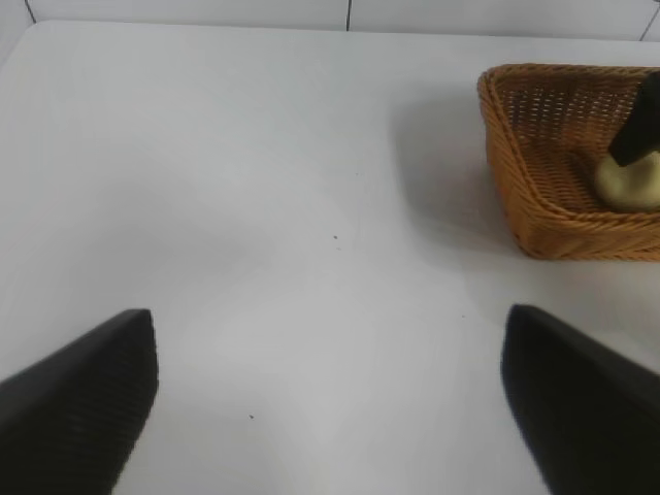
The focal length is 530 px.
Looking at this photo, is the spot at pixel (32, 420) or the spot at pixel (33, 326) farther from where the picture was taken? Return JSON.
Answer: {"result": "spot at pixel (33, 326)"}
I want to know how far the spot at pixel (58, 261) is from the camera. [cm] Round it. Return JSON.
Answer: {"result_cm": 43}
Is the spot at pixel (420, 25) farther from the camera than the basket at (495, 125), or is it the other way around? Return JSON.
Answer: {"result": "spot at pixel (420, 25)"}
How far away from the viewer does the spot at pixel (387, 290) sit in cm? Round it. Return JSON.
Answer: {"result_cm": 44}
